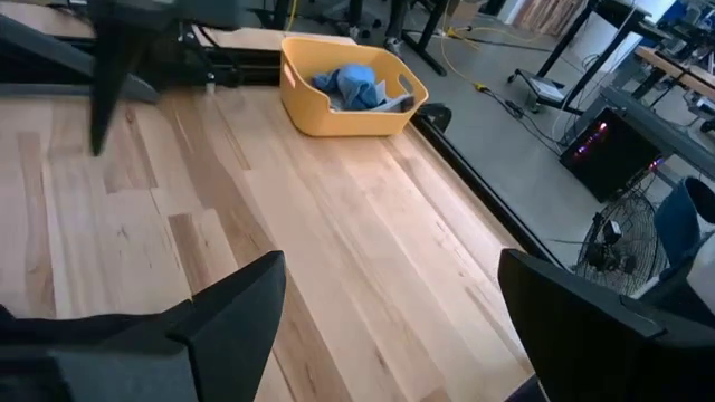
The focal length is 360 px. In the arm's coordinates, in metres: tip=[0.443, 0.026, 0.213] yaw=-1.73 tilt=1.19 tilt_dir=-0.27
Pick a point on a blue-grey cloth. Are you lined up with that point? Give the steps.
Blue-grey cloth: pixel (688, 202)
Spot straight below the gripper: below the picture
Gap right in the picture ≈ 0.218 m
Gap up in the picture ≈ 0.107 m
Picture right, in the arm's axes = (cos(yaw), sin(yaw)) = (cos(-1.73), sin(-1.73)) = (-0.159, -0.987)
Picture up, in the arm's axes = (-sin(yaw), cos(yaw)) = (0.987, -0.159)
Move = gap right × picture right + gap up × picture up = 0.218 × (-0.159, -0.987) + 0.107 × (0.987, -0.159) = (0.071, -0.232) m
Goal = tip + move = (0.443, 0.026) + (0.071, -0.232) = (0.514, -0.206) m
Length of the move = √(0.071² + (-0.232)²) = 0.243 m
Lined up (within 0.02 m)? 0.243 ≥ 0.02, so no
